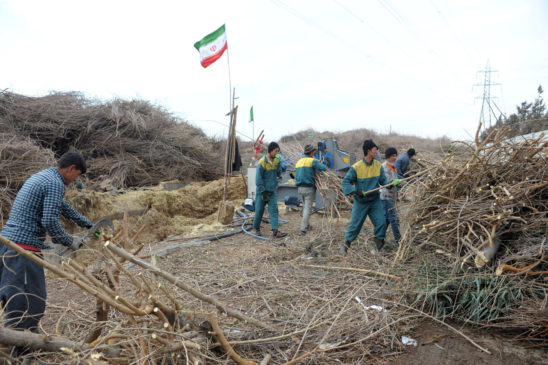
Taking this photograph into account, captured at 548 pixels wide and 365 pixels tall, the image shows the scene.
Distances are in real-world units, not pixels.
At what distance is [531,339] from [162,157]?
1028cm

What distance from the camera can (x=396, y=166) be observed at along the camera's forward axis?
6828 millimetres

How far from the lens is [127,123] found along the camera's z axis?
10641 mm

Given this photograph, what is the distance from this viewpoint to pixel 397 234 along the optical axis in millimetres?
5457

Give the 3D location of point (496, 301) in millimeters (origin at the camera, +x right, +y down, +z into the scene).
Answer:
(2091, 1121, 3070)

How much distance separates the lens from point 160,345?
7.43ft

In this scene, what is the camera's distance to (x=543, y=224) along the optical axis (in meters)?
3.21

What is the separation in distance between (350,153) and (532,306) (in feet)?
21.7

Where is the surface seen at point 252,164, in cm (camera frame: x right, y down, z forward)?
(-68, -56, 1030)

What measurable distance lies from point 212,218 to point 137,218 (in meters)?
2.04

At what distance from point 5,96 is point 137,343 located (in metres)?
10.4

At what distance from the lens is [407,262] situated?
4.39m

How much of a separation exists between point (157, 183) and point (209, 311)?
24.9 feet

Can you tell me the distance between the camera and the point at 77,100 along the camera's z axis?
10508 millimetres

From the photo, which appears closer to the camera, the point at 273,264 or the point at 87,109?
the point at 273,264

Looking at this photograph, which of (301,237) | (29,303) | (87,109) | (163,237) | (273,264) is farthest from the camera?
(87,109)

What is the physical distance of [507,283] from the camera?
9.83 feet

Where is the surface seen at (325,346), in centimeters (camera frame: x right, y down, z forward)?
(45, 144, 287)

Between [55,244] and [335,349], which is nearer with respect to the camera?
[335,349]

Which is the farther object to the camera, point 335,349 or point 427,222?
point 427,222

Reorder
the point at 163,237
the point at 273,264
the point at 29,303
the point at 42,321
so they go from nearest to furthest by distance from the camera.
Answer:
the point at 29,303 → the point at 42,321 → the point at 273,264 → the point at 163,237

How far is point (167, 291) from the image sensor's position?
2.25 meters

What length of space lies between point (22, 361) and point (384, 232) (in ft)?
15.5
